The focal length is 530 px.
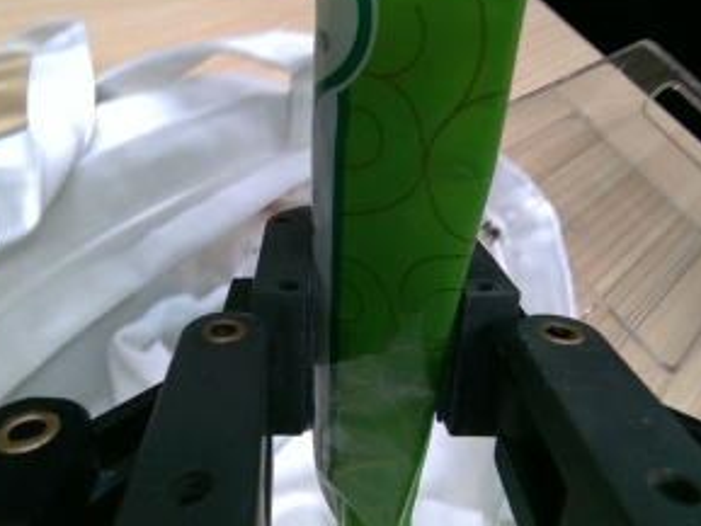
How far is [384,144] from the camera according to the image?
0.066 meters

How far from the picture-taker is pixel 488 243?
0.840 feet

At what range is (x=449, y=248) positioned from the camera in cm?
7.4

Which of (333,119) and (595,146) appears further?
(595,146)

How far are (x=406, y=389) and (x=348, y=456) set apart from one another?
0.061ft

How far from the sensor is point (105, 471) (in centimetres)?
6.5

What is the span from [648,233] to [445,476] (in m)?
0.292

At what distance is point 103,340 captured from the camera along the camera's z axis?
0.222 metres

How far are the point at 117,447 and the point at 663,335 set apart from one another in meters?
0.387

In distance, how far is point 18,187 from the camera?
0.492ft

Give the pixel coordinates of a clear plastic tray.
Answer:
(663, 192)

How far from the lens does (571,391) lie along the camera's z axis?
66 millimetres

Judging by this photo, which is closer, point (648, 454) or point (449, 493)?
point (648, 454)

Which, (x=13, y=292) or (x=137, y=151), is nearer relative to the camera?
(x=13, y=292)

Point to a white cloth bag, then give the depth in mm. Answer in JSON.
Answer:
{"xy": [20, 279], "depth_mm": 169}

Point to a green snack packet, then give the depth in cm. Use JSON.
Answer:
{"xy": [408, 192], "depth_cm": 6.9}

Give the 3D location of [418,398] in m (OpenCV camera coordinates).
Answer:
(0.011, 0.022, 0.088)

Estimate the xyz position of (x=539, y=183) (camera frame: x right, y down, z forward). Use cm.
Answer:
(14.3, -6.1, 40.5)

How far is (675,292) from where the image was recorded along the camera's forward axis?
39.5cm

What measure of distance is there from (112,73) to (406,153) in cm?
18.6
